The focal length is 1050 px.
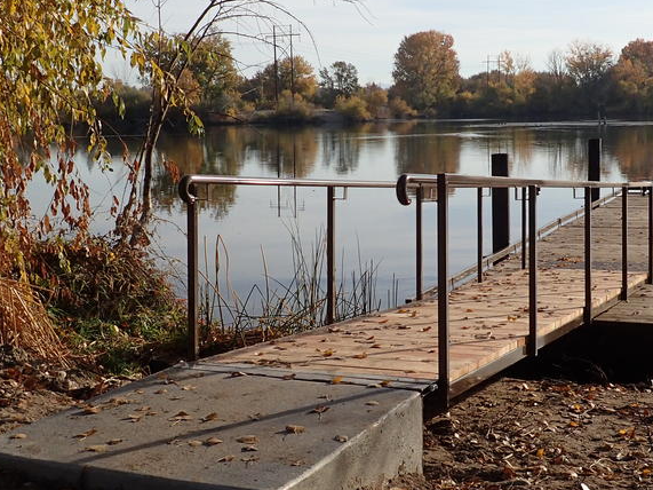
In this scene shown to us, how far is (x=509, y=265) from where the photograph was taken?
32.8 ft

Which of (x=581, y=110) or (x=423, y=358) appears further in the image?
(x=581, y=110)

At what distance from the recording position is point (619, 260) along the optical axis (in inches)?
394

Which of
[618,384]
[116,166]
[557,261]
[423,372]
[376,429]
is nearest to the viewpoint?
[376,429]

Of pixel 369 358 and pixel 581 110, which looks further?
pixel 581 110

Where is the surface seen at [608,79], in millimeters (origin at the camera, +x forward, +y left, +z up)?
(63959, -17423, 10193)

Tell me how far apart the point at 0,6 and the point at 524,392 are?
140 inches

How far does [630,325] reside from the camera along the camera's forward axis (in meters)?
7.16

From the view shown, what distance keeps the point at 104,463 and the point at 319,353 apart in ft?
5.79

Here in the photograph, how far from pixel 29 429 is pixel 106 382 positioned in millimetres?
1732

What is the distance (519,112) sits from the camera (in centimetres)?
6400

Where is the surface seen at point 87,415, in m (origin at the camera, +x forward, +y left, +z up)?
(3.76, 0.84, -0.60)

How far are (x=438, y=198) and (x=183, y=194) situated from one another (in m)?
1.27

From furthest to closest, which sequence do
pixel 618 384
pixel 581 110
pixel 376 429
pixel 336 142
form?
pixel 581 110 → pixel 336 142 → pixel 618 384 → pixel 376 429

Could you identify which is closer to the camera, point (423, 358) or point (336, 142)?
point (423, 358)

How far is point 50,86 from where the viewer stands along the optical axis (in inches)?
219

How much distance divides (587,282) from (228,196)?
1440 cm

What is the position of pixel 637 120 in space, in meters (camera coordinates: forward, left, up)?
(60.10, -18.05, 7.20)

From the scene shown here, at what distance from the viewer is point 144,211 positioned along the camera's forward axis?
8550mm

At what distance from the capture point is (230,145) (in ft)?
124

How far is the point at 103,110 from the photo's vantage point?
25180mm

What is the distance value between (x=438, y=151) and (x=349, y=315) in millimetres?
24870

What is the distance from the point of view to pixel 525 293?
276 inches
